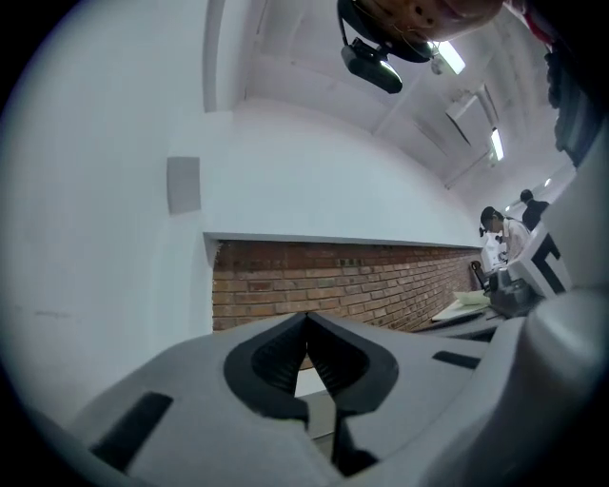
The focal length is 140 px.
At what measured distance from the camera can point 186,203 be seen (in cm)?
48.3

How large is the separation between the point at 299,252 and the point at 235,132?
0.962m

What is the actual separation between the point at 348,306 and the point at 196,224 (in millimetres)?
883

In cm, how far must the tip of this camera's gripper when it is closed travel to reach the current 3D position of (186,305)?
51.8

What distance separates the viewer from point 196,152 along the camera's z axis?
0.439 m

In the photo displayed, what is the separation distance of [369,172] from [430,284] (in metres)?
1.221

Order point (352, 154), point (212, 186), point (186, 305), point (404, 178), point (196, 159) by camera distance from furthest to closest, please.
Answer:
point (404, 178) > point (352, 154) > point (212, 186) > point (196, 159) > point (186, 305)

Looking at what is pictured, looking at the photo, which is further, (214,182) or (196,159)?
(214,182)

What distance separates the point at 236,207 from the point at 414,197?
168.1 cm

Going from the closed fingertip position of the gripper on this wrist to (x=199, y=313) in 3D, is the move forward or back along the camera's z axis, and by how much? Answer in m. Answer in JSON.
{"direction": "forward", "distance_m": 0.344}

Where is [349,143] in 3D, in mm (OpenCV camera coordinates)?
(460, -1008, 1248)

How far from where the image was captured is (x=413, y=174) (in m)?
1.580

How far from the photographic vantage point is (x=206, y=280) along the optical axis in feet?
1.884

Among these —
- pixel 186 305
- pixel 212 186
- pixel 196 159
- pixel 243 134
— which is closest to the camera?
pixel 186 305

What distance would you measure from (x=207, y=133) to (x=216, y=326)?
92.2cm

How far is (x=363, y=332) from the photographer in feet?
0.235

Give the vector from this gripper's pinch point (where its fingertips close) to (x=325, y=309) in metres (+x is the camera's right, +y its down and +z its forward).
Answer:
(0.110, 0.318, 0.628)

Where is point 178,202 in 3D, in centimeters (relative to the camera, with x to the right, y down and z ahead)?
(-51.9, -16.5, 46.6)

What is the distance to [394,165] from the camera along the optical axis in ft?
4.682

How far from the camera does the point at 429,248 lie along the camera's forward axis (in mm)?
1300

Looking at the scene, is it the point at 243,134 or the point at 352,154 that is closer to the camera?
the point at 243,134

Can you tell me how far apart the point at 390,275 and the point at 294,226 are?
2.691ft

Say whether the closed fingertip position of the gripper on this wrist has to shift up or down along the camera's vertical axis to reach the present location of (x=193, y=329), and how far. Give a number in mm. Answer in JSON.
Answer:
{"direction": "down", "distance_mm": 258}

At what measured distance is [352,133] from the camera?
4.584 feet

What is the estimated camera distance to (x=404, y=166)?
1567 mm

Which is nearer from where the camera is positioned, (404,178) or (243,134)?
(243,134)

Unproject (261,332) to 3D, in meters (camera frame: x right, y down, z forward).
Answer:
(-0.025, 0.052, 0.073)
